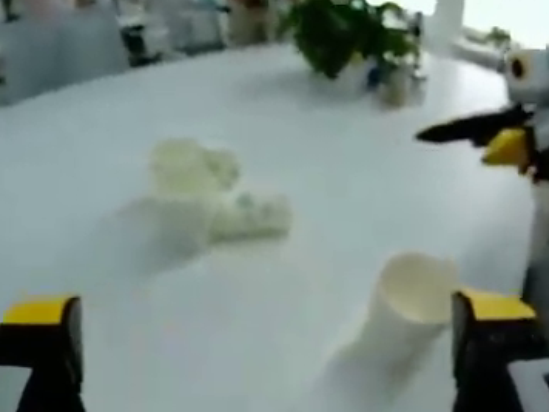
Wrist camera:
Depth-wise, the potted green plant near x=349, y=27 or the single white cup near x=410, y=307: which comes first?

the single white cup

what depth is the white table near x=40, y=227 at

around 14.6 in

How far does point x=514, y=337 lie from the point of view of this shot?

around 2.8 in

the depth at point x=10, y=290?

around 11.1 in

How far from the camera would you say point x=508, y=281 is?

around 13.4 in

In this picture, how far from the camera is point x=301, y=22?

around 29.9 in

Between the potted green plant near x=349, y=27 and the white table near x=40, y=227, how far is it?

around 29.5 in

